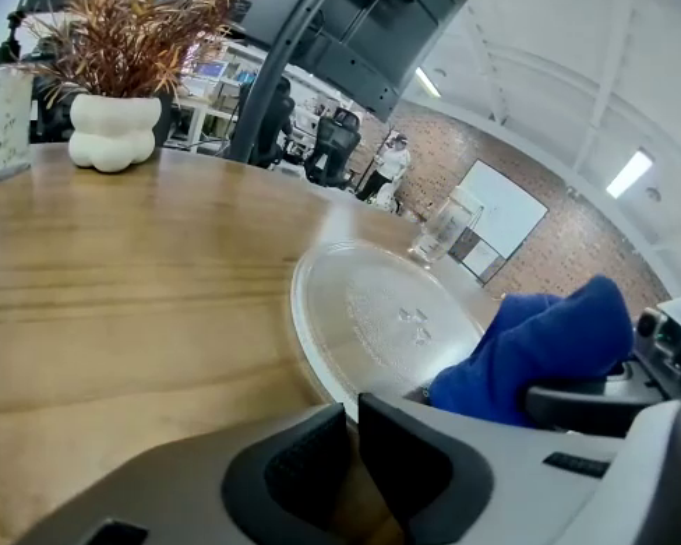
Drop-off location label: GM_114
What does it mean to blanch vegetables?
Boil briefly, then cool in ice water
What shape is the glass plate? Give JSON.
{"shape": "round"}
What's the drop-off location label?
GM_114
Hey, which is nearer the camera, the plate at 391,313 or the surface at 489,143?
The plate at 391,313.
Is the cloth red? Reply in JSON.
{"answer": "no"}
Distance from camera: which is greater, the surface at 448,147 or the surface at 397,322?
The surface at 448,147.
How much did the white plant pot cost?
Can't tell from the photo
